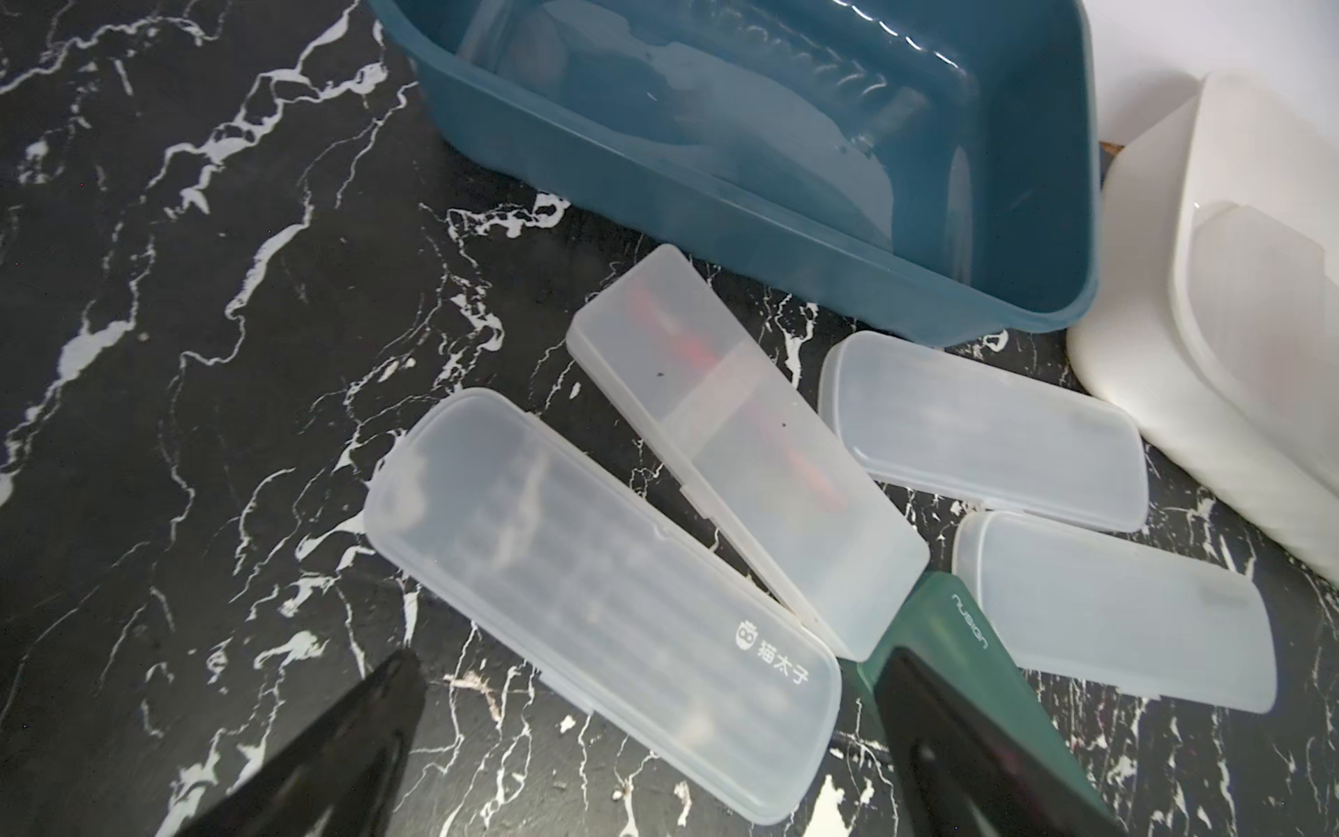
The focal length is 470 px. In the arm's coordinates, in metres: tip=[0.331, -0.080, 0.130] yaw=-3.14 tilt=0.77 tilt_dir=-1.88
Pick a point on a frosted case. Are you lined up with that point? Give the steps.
Frosted case: at (602, 593)
Going straight down, the gripper lands at: (582, 603)
Offset right in the image ~ 0.008 m
Offset up in the image ~ 0.003 m
Image right, in the arm's axes = (cos(yaw), sin(yaw)) = (cos(-3.14), sin(-3.14)) = (-1.000, -0.002)
Image up, in the arm's axes = (-sin(yaw), cos(yaw)) = (0.002, -1.000)
Move = offset right * image right + offset up * image up = 0.008 * (-1.000, -0.002) + 0.003 * (0.002, -1.000) = (-0.008, -0.003) m
Target = tip + move = (0.331, -0.080) + (-0.008, -0.003) = (0.323, -0.083) m
Length of the move = sqrt((-0.008)**2 + (-0.003)**2) = 0.009 m
Lined up (within 0.02 m)? 0.009 < 0.02, so yes
